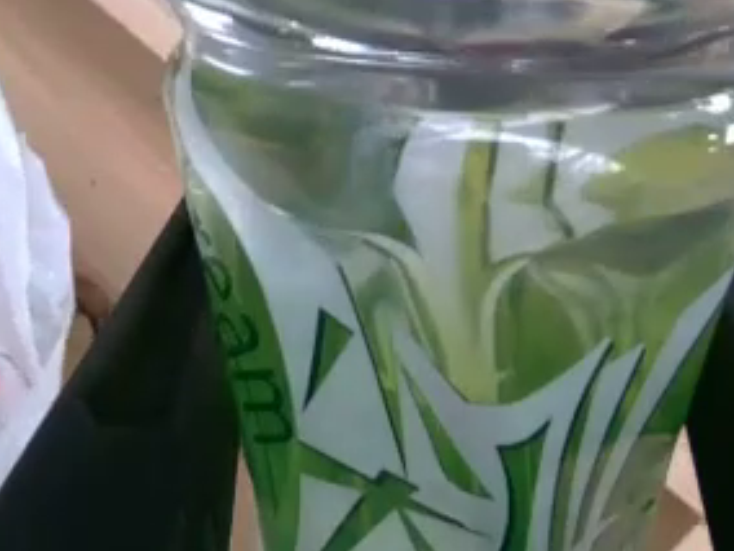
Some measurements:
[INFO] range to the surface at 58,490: 7.6 cm
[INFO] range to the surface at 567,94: 7.4 cm
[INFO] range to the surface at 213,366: 9.4 cm
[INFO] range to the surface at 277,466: 9.3 cm
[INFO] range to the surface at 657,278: 7.9 cm
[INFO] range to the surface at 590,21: 7.3 cm
